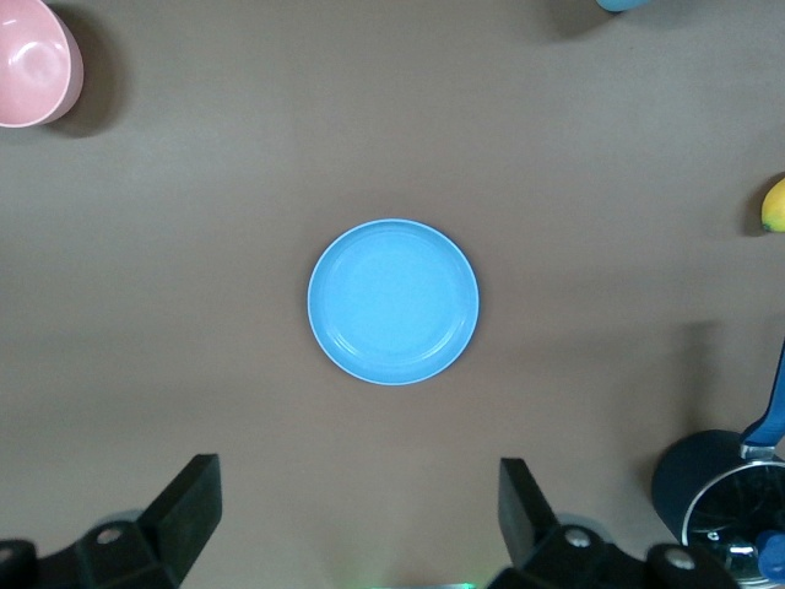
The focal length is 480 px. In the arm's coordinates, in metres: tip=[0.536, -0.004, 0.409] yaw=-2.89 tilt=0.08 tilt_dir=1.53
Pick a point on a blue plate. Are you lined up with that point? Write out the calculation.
Blue plate: at (394, 295)
Spot straight below the gripper: (390, 280)
Gap right in the image ≈ 0.005 m
Gap up in the image ≈ -0.018 m
Image right, in the arm's axes = (cos(yaw), sin(yaw)) = (cos(-2.89), sin(-2.89)) = (-0.969, -0.249)
Image up, in the arm's axes = (-sin(yaw), cos(yaw)) = (0.249, -0.969)
Move = gap right × image right + gap up × image up = 0.005 × (-0.969, -0.249) + (-0.018) × (0.249, -0.969) = (-0.009, 0.016) m
New position = tip + move = (0.536, -0.004) + (-0.009, 0.016) = (0.527, 0.012) m
Distance to move = √((-0.009)² + 0.016²) = 0.018 m
Lined up (within 0.02 m)? 0.018 < 0.02, so yes
